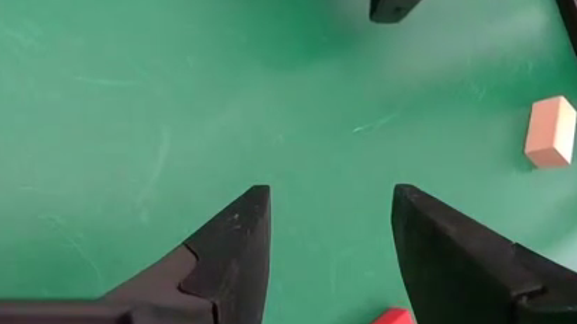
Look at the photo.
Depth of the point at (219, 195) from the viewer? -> The depth is 9.6 in.
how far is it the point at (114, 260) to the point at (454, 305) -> The distance is about 6.8 in.
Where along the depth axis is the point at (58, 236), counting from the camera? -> 7.8 in from the camera.
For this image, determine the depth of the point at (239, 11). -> That's 10.6 in.
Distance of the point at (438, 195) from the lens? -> I'd estimate 13.5 in.
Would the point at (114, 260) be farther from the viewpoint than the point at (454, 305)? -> yes
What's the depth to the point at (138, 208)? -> Approximately 8.7 in.
